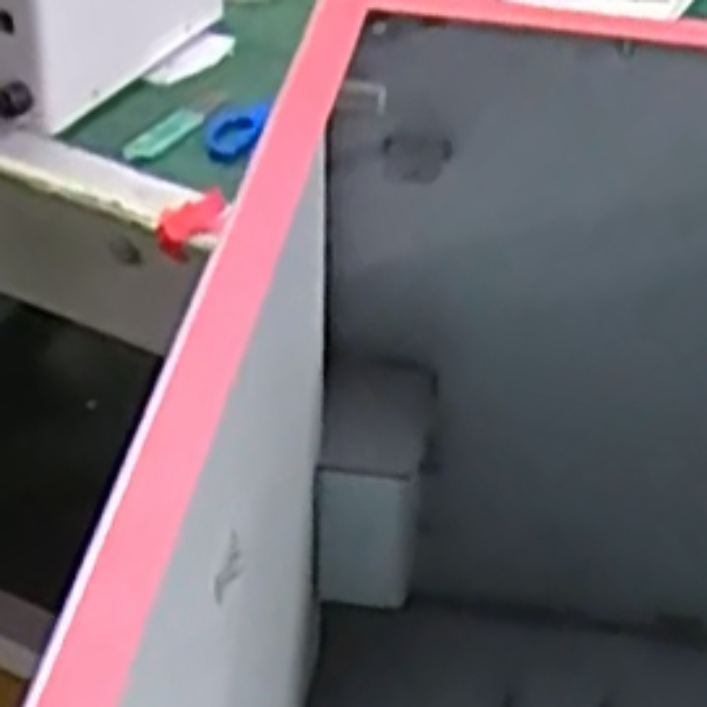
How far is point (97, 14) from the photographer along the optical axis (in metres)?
0.994

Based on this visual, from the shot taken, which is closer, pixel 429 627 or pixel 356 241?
pixel 356 241

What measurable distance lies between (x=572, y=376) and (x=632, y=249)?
0.067 m

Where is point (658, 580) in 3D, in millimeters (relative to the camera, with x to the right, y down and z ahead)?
(138, 103, 687)

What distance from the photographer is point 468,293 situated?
1.989 feet

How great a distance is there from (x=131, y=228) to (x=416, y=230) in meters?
0.416

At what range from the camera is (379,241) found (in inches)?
22.97

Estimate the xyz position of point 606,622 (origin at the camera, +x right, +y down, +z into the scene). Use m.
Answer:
(0.116, 0.123, 0.698)

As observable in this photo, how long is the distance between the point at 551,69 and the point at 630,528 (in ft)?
0.764

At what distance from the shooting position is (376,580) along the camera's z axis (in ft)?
2.060

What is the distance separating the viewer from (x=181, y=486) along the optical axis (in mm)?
348

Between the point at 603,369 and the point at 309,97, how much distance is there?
214mm

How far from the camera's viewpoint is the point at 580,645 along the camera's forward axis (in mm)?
691

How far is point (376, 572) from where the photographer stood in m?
0.626

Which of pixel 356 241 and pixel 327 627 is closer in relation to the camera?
pixel 356 241

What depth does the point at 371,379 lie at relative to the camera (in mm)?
632

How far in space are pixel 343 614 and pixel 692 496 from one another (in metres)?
0.161

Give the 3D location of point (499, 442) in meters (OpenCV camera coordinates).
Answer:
(0.062, 0.038, 0.653)

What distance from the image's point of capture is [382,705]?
0.644 metres

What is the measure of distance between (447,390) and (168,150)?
1.343 feet
